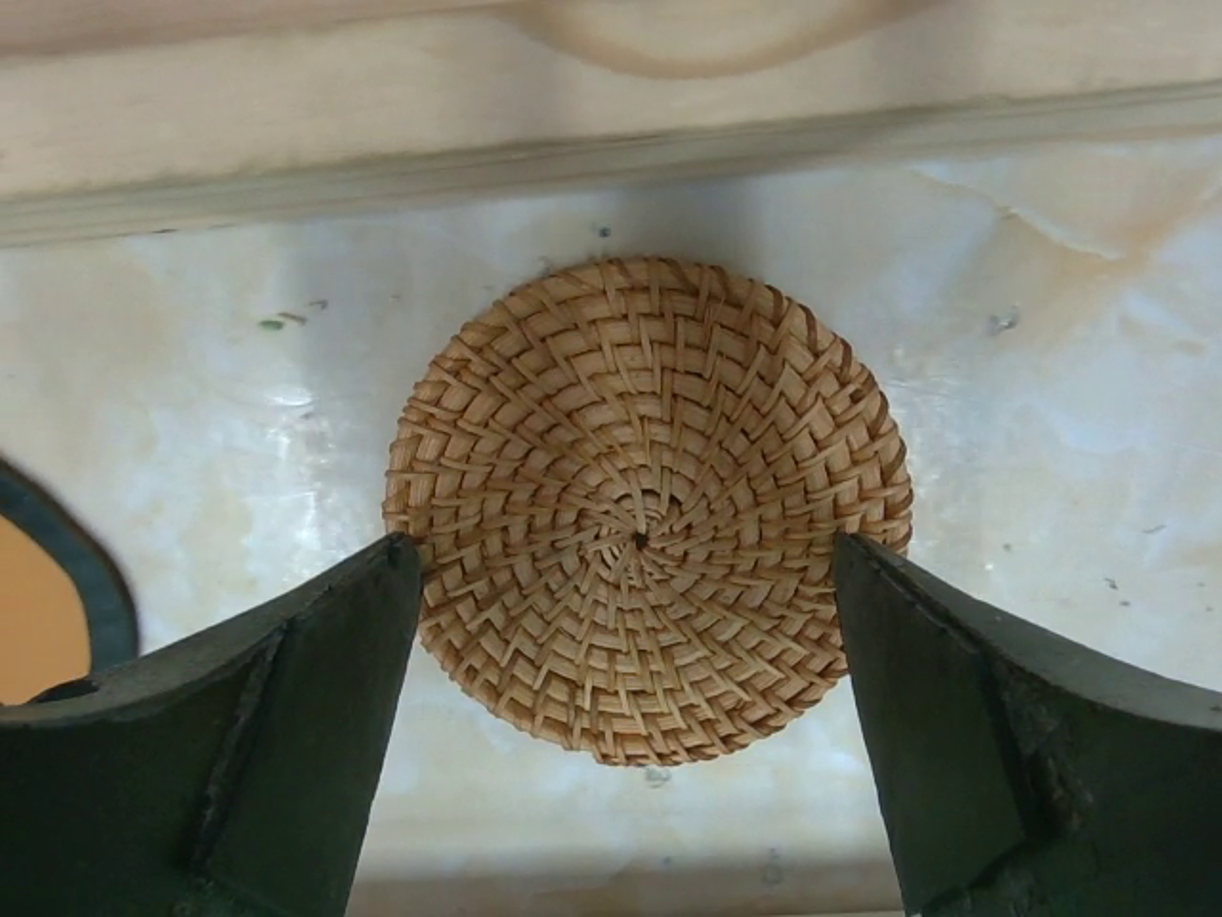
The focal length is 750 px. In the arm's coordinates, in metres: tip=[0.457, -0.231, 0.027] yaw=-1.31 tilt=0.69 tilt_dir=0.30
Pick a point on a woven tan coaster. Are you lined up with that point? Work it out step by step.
Woven tan coaster: pixel (650, 505)
Where the gripper would land, going straight down: (625, 553)
Error right in the image ≈ 0.005 m
Error up in the image ≈ 0.010 m
Image right, in the arm's axes = (cos(yaw), sin(yaw)) = (cos(-1.31), sin(-1.31)) = (0.258, -0.966)
Image up, in the arm's axes = (-sin(yaw), cos(yaw)) = (0.966, 0.258)
Move = error right × image right + error up × image up = 0.005 × (0.258, -0.966) + 0.010 × (0.966, 0.258) = (0.011, -0.002) m
Goal = tip + move = (0.457, -0.231) + (0.011, -0.002) = (0.468, -0.233) m
Distance to move = √(0.011² + (-0.002)²) = 0.011 m
Lined up (within 0.02 m)? 0.011 < 0.02, so yes
